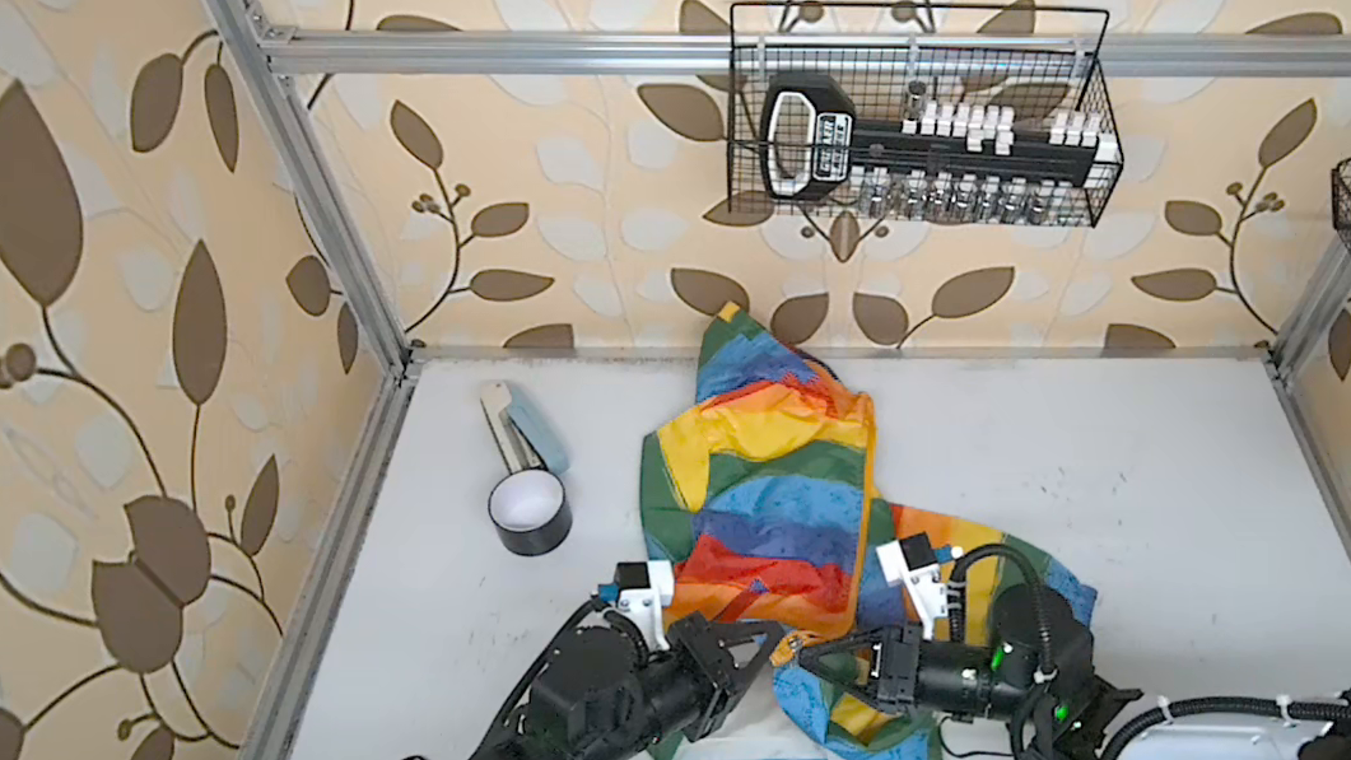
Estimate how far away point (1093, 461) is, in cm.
111.2
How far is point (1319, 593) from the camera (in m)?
1.00
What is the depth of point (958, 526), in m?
1.06
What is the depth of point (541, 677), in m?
0.61
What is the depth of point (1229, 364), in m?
1.23
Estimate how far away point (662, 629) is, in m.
0.74
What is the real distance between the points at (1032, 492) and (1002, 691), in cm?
42.1
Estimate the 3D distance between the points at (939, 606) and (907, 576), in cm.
3.7
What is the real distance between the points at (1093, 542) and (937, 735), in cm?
30.9
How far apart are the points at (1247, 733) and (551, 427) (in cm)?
84.6
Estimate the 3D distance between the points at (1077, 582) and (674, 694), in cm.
50.4
